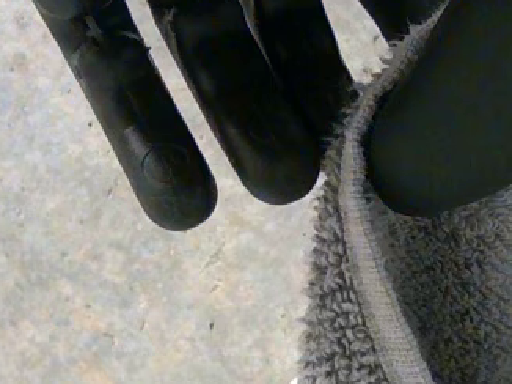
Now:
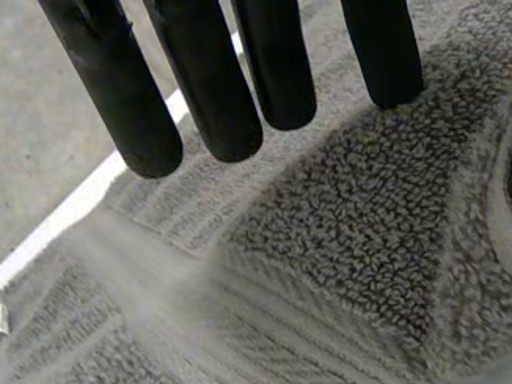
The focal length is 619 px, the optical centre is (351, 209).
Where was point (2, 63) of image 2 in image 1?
[259, 236]
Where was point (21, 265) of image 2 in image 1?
out of view
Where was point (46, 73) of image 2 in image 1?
[294, 239]
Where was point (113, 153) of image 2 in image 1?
hidden
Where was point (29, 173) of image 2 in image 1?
[284, 331]
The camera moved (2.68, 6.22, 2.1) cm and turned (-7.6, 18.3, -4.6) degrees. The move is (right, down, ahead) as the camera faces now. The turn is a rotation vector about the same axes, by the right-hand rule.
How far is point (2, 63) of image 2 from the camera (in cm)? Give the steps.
Match in image 1: (259, 236)
Lens distortion: small
Without the rotation = (259, 236) rotated by (7.6, -18.3, 4.6) degrees = (39, 135)
Disparity in y = 135 − 63 = 72 px
Pixels from centre = 135 − 209 = -74 px
Depth = (focal length × move down − pixels from centre × move ahead) ÷ disparity = (619 × 6.22 − (-74) × 2.1) ÷ 72 = (3850.18 − (-155.4)) ÷ 72 = 4005.58 ÷ 72 = 55.6 cm
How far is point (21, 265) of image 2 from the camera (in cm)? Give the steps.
Match in image 1: out of view, so can't triangulate
Estimated depth ≈ 53.3 cm
